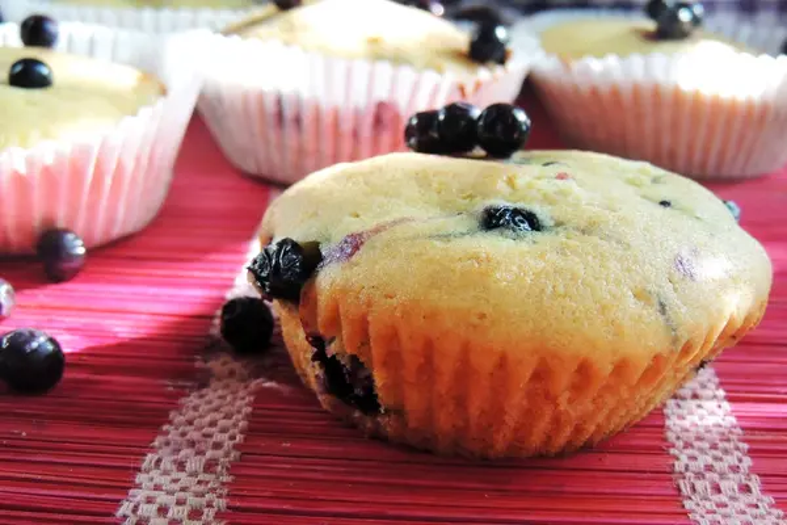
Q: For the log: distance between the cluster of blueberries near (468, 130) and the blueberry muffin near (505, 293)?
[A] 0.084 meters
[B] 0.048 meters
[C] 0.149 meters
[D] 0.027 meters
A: [B] 0.048 meters
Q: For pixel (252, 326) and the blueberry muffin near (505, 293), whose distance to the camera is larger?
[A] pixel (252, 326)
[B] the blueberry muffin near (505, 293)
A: [A] pixel (252, 326)
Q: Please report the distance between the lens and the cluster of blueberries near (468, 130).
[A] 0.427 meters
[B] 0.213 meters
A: [B] 0.213 meters
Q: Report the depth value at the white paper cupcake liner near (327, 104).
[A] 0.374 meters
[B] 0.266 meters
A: [B] 0.266 meters
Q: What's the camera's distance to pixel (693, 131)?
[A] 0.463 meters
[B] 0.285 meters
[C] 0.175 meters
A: [B] 0.285 meters
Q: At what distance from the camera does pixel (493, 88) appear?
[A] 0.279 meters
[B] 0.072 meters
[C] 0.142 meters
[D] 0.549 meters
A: [A] 0.279 meters
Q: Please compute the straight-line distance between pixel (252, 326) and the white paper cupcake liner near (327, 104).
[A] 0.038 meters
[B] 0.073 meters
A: [B] 0.073 meters
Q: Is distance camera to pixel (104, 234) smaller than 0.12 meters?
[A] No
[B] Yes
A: [A] No
